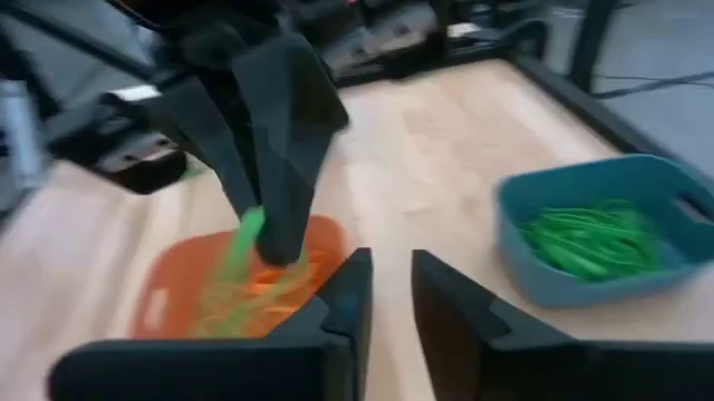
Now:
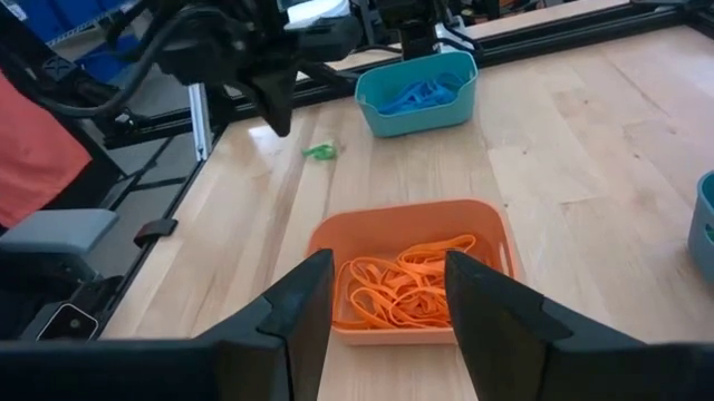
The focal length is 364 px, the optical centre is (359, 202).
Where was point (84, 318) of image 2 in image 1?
out of view
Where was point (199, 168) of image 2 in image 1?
[29, 195]
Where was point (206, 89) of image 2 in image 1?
[36, 103]
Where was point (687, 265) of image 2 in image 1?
[497, 258]
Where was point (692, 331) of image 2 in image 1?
hidden
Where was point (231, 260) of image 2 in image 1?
[65, 300]
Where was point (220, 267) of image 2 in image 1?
[50, 311]
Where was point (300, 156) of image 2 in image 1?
hidden
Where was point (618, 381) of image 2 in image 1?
on the gripper
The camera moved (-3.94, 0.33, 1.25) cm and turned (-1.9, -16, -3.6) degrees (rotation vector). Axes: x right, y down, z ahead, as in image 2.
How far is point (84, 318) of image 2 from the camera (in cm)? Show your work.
Same point in image 1: out of view, so can't triangulate
Depth by eye ≈ 35.5 cm
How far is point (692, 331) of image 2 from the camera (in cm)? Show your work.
Same point in image 1: hidden, so can't triangulate
Depth by eye ≈ 23.3 cm
